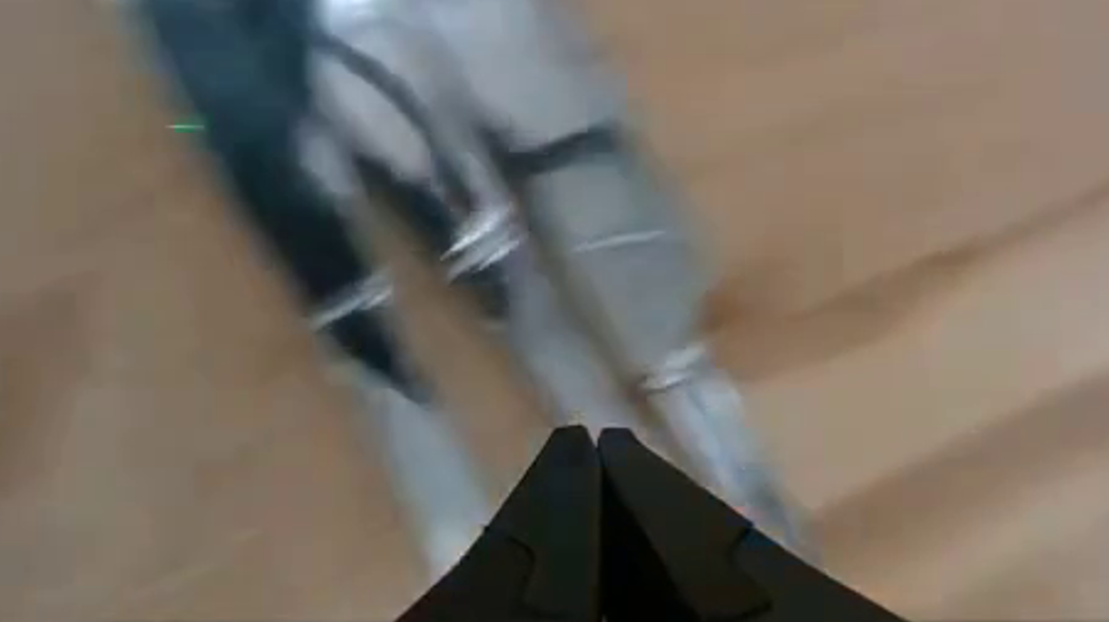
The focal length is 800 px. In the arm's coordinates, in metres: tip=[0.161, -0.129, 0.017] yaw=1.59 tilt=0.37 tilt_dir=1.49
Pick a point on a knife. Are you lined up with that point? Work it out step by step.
Knife: at (217, 3)
Going straight down, the gripper lands at: (515, 383)
Gap right in the image ≈ -0.040 m
Gap up in the image ≈ 0.060 m
Image right, in the arm's axes = (cos(yaw), sin(yaw)) = (cos(1.59), sin(1.59)) = (-0.019, 1.000)
Image up, in the arm's axes = (-sin(yaw), cos(yaw)) = (-1.000, -0.019)
Move = gap right × image right + gap up × image up = -0.040 × (-0.019, 1.000) + 0.060 × (-1.000, -0.019) = (-0.059, -0.041) m
New position = tip + move = (0.161, -0.129) + (-0.059, -0.041) = (0.102, -0.170) m
Distance to move = √((-0.059)² + (-0.041)²) = 0.072 m
Lined up (within 0.02 m)? 0.072 ≥ 0.02, so no
